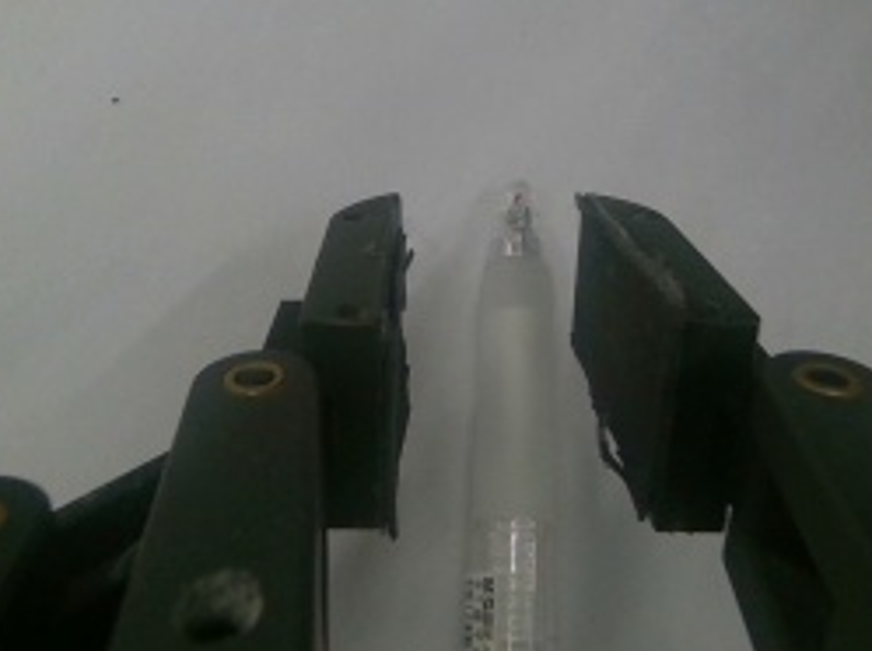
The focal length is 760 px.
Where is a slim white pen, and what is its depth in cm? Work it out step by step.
Pixel: (513, 509)
Edges: (474, 427), (555, 427)
Span in pixels = 555 - 474 = 81 px
Physical span ≈ 1.2 cm
Depth = focal length × physical span / span in pixels = 760 × 1.2 / 81 = 11.3 cm
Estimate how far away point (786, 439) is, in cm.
6.5
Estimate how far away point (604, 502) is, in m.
0.111
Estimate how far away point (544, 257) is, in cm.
13.0
